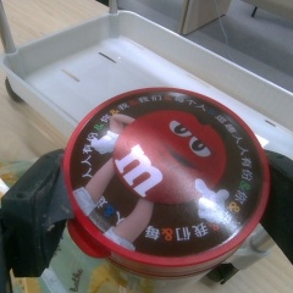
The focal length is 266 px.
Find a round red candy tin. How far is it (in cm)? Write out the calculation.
Position in the image: (167, 177)
Edges: (66, 182), (269, 182)
Size in the image = 269 - 66 = 203 px
Physical size: about 6.1 cm
Depth = focal length * physical size / size in the image = 266 * 6.1 / 203 = 8.0 cm
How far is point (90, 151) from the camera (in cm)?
8.4
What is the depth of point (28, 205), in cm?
6.4
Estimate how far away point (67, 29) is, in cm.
33.5
